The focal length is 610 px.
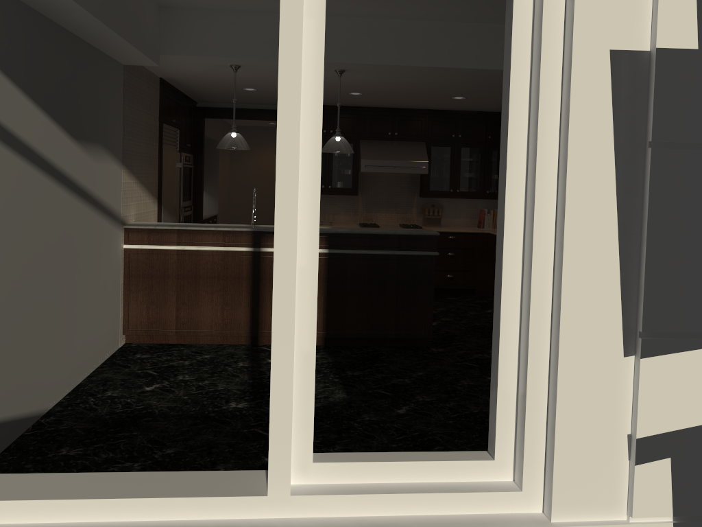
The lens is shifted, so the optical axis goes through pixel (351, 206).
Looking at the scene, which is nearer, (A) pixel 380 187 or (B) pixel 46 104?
(B) pixel 46 104

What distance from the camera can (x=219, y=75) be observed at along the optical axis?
6255mm

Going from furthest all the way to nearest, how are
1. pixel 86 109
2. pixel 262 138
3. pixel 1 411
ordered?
pixel 262 138 → pixel 86 109 → pixel 1 411

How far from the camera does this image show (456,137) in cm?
862

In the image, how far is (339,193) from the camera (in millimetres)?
8536

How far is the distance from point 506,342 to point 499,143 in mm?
7178

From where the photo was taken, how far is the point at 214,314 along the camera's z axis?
550 centimetres

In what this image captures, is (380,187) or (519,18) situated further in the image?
(380,187)

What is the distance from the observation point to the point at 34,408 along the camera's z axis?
3.70 m

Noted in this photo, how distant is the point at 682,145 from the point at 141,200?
519 centimetres

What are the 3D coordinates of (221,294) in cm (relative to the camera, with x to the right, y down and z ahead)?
(-118, 80, 550)

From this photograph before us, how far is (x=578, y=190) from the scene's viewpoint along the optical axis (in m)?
1.69

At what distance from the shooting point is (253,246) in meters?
5.49

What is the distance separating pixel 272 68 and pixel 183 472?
4.53 m

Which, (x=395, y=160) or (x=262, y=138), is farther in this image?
(x=262, y=138)

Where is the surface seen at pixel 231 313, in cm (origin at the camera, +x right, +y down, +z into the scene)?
(-109, 98, 551)

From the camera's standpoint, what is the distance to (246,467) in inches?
127

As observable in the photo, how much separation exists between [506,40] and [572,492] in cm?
132

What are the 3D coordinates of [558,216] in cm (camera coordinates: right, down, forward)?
(59, 3, 173)

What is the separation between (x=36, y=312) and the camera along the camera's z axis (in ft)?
12.1

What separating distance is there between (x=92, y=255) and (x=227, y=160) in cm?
715

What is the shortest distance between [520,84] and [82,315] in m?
3.83

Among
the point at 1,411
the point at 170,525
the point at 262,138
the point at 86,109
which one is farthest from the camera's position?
the point at 262,138
